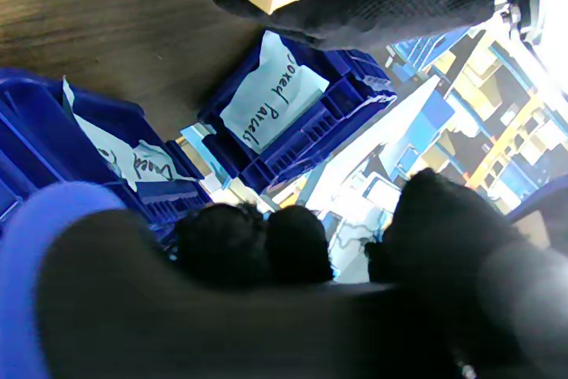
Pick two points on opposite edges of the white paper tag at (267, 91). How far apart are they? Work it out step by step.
Actual span ~ 12.4 cm
Edge pixels: (231, 131), (296, 61)
Span in the image = sqrt((296 - 231)**2 + (131 - 61)**2) = 96 px
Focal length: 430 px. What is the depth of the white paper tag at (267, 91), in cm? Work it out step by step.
Depth = focal length * actual span / span in the image = 430 * 12.4 / 96 = 55.5 cm
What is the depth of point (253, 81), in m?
0.535
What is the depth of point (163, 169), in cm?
39.5
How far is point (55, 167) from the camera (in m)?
0.247
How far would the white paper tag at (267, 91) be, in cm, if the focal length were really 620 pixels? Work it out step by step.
Depth = focal length * actual span / span in the image = 620 * 12.4 / 96 = 80.1 cm
